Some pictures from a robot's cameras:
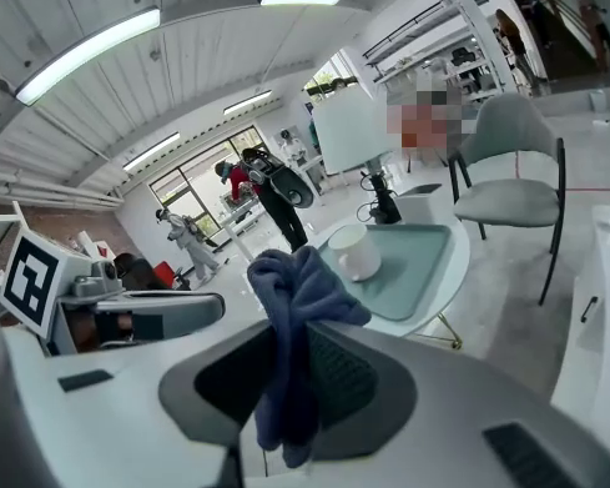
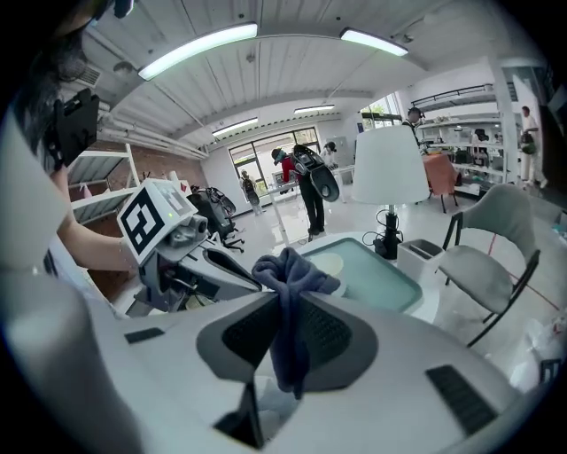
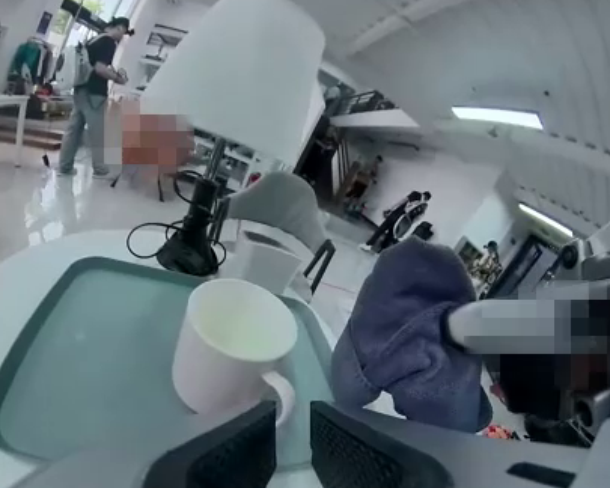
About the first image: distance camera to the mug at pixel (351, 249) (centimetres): 35
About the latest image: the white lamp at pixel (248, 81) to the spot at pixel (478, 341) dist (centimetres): 27
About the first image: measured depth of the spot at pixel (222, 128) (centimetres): 401
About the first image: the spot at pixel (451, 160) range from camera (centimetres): 70
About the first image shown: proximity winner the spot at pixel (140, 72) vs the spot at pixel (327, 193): spot at pixel (140, 72)
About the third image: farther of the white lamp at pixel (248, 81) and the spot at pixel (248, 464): white lamp at pixel (248, 81)
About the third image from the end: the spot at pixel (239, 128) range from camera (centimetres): 421
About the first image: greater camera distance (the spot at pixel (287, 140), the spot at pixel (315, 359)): spot at pixel (287, 140)
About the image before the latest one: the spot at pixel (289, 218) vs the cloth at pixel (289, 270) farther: spot at pixel (289, 218)
